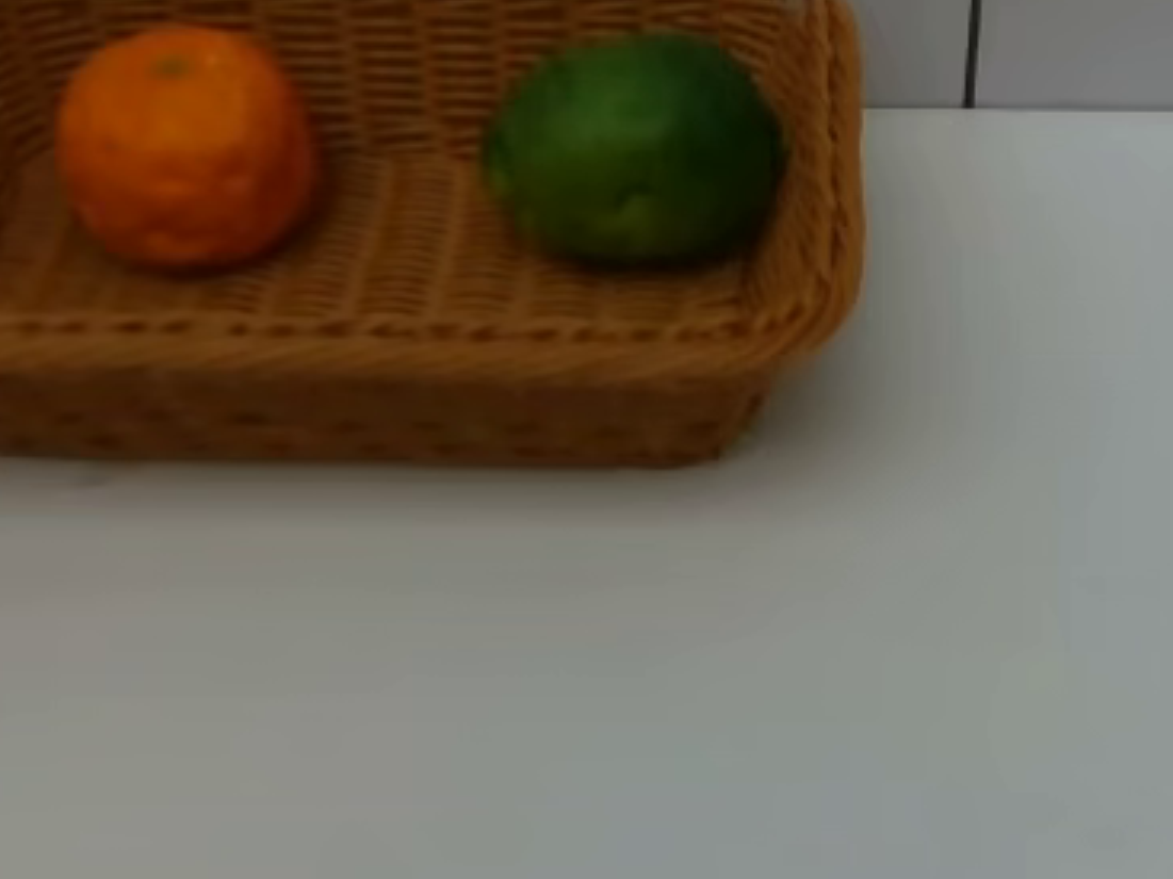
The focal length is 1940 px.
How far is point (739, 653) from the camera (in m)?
0.499
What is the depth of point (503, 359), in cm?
48.0
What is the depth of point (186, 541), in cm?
52.2
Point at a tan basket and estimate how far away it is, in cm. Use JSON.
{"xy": [397, 337], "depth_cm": 48.5}
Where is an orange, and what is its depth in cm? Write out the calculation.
Pixel: (186, 148)
Opposite edges: (188, 27), (188, 266)
Size in pixels = 266 - 27 = 239 px
Actual size ≈ 7.1 cm
Depth = focal length × actual size / size in pixels = 1940 × 7.1 / 239 = 57.6 cm
